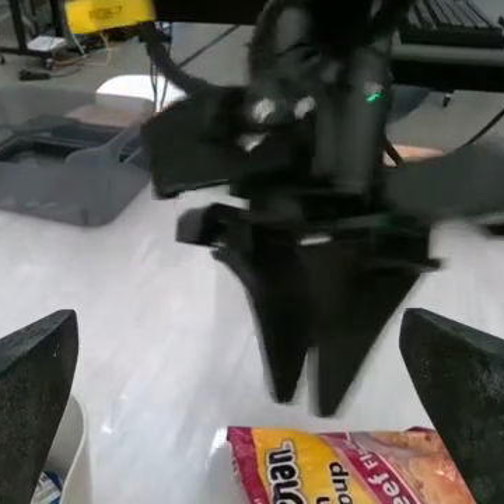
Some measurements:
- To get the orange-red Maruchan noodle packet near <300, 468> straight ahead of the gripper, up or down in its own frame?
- Down.
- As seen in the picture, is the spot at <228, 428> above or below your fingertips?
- Below.
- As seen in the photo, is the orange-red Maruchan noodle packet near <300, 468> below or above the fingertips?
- Below.
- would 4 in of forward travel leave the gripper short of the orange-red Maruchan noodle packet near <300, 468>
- No.
